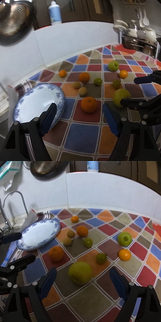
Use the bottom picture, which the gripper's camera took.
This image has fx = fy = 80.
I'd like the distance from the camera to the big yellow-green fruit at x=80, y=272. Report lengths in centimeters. Estimated at 12.9 centimeters.
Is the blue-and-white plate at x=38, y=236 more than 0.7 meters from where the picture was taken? No.
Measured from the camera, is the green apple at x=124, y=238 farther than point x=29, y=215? No.
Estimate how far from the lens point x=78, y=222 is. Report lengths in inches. Around 13.6 inches.
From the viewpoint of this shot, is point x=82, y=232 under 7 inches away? No.
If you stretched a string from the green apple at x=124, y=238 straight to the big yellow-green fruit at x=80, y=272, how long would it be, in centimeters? Straight line: 17.1 centimeters.
